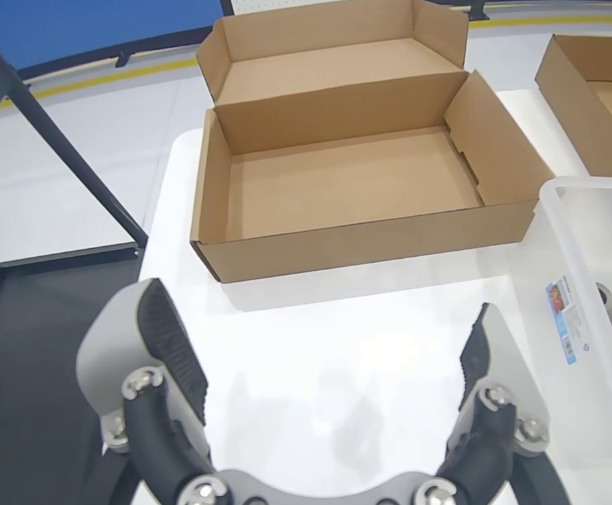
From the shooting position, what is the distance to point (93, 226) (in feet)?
3.655

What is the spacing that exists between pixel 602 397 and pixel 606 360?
24mm

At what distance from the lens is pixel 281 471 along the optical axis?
0.729 ft

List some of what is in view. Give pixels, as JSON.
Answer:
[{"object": "clear bin", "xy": [553, 203]}]

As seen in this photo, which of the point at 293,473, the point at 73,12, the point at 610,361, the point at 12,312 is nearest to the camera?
the point at 610,361

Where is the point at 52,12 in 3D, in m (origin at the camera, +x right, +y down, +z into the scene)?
(-1.192, -1.134, 1.523)

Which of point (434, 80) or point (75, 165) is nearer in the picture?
point (434, 80)

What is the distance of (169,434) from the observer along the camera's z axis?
2.84 inches

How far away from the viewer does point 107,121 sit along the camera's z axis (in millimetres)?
1485

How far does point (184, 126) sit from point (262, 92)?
1.150 metres

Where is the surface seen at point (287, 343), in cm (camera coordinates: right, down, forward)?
(-1.6, 8.1, 27.9)

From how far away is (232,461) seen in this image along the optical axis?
0.230 meters

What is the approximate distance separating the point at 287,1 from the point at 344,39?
1.421 m

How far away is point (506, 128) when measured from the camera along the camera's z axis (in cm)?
32.9

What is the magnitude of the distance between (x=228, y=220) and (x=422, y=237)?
20.9cm

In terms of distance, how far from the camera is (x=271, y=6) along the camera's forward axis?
1645mm

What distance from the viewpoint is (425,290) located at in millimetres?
297
